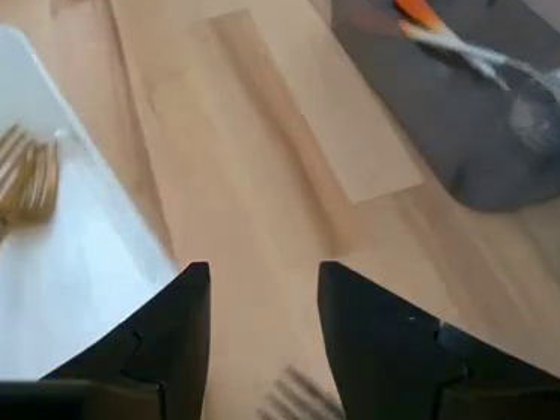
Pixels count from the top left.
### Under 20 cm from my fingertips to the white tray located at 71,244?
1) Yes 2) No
1)

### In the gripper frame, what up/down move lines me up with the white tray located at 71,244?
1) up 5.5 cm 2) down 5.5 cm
2)

